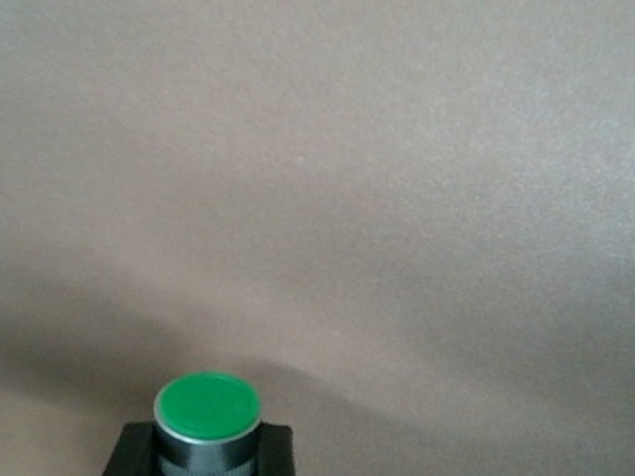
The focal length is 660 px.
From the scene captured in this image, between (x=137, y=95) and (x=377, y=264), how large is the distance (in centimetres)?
7.9

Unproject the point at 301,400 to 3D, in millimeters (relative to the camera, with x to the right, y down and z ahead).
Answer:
(-5, 48, 192)

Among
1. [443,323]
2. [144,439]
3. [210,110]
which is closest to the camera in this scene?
[144,439]

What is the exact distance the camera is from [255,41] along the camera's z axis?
167 mm

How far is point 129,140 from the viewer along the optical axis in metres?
0.169

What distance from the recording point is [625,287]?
0.643 feet

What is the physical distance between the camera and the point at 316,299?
18.5cm

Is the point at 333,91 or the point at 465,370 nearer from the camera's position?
the point at 333,91

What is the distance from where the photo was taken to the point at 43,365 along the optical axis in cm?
18.0

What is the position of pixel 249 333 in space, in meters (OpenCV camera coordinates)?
(-0.020, 0.027, 0.185)

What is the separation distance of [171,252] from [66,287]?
0.031m

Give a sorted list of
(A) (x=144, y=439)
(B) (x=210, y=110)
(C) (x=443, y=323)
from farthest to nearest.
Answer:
(C) (x=443, y=323) > (B) (x=210, y=110) > (A) (x=144, y=439)

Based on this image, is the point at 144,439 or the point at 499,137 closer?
the point at 144,439

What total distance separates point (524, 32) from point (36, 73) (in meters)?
0.127

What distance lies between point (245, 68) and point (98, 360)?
9.1cm

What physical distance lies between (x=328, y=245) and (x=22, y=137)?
0.087m

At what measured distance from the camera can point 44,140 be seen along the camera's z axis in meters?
0.166

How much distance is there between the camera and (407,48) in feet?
0.567

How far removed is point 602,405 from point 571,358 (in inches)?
0.74

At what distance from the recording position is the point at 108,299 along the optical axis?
0.178 metres

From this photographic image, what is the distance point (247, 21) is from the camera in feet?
0.544

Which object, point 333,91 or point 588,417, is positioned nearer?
point 333,91

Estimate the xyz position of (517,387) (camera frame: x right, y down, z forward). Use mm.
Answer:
(58, 44, 199)
